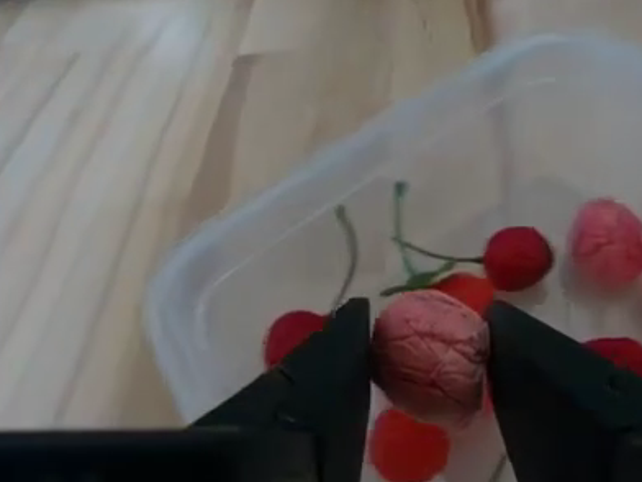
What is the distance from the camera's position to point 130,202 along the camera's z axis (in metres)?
0.261

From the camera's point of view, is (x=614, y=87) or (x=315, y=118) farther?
(x=315, y=118)

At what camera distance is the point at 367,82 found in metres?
0.272

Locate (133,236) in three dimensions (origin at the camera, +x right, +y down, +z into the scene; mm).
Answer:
(-83, -2, 246)

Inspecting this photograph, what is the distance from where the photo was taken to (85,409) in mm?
199

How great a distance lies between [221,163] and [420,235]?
0.108m

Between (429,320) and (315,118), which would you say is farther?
(315,118)

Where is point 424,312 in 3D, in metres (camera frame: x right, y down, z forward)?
(0.020, 0.013, 0.098)

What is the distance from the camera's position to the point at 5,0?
17.21 inches

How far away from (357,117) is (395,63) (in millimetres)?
44

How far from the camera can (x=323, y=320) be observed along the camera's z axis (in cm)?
17.9

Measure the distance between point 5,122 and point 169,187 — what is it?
0.139m

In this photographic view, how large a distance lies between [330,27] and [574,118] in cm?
15.5

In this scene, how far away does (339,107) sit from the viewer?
0.872 feet

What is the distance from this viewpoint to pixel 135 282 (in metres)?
0.230

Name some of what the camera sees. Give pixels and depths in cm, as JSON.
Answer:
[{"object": "pink berry", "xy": [428, 353], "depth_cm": 9.3}]

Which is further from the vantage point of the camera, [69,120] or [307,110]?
[69,120]

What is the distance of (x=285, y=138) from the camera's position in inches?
10.30
